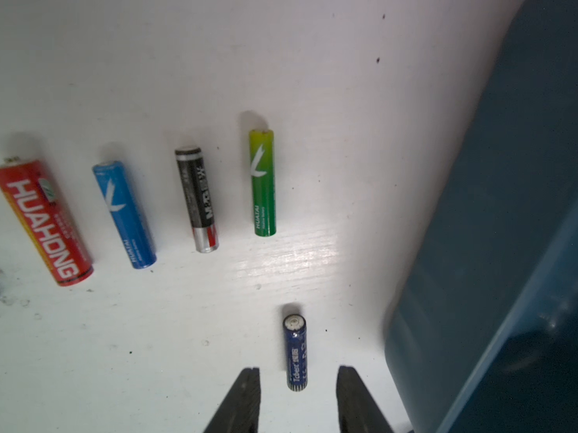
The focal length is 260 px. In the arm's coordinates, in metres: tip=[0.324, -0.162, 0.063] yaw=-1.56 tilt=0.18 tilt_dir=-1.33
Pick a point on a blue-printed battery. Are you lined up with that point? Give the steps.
Blue-printed battery: at (110, 173)
Spot straight below the gripper: (284, 286)
Gap right in the picture ≈ -0.065 m
Gap up in the picture ≈ 0.064 m
Picture right, in the arm's axes = (cos(yaw), sin(yaw)) = (cos(-1.56), sin(-1.56)) = (0.011, -1.000)
Picture up, in the arm's axes = (-sin(yaw), cos(yaw)) = (1.000, 0.011)
Move = gap right × picture right + gap up × picture up = -0.065 × (0.011, -1.000) + 0.064 × (1.000, 0.011) = (0.063, 0.066) m
Target = tip + move = (0.324, -0.162) + (0.063, 0.066) = (0.387, -0.096) m
Distance to move = √(0.063² + 0.066²) = 0.091 m
Lined up (within 0.02 m)? 0.091 ≥ 0.02, so no
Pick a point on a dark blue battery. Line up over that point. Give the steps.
Dark blue battery: at (295, 329)
Spot straight below the gripper: (284, 286)
Gap right in the picture ≈ 0.004 m
Gap up in the picture ≈ -0.019 m
Picture right, in the arm's axes = (cos(yaw), sin(yaw)) = (cos(-1.56), sin(-1.56)) = (0.011, -1.000)
Picture up, in the arm's axes = (-sin(yaw), cos(yaw)) = (1.000, 0.011)
Move = gap right × picture right + gap up × picture up = 0.004 × (0.011, -1.000) + (-0.019) × (1.000, 0.011) = (-0.019, -0.004) m
Target = tip + move = (0.324, -0.162) + (-0.019, -0.004) = (0.305, -0.166) m
Distance to move = √((-0.019)² + (-0.004)²) = 0.019 m
Lined up before moving (within 0.02 m)? 0.019 < 0.02, so yes
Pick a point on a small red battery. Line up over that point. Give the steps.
Small red battery: at (24, 179)
Spot straight below the gripper: (284, 286)
Gap right in the picture ≈ -0.092 m
Gap up in the picture ≈ 0.063 m
Picture right, in the arm's axes = (cos(yaw), sin(yaw)) = (cos(-1.56), sin(-1.56)) = (0.011, -1.000)
Picture up, in the arm's axes = (-sin(yaw), cos(yaw)) = (1.000, 0.011)
Move = gap right × picture right + gap up × picture up = -0.092 × (0.011, -1.000) + 0.063 × (1.000, 0.011) = (0.062, 0.093) m
Target = tip + move = (0.324, -0.162) + (0.062, 0.093) = (0.386, -0.069) m
Distance to move = √(0.062² + 0.093²) = 0.112 m
Lined up before moving (within 0.02 m)? 0.112 ≥ 0.02, so no
